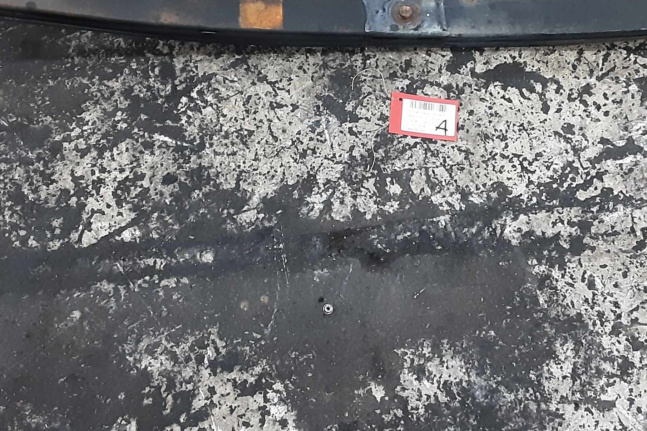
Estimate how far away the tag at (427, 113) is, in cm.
115.1
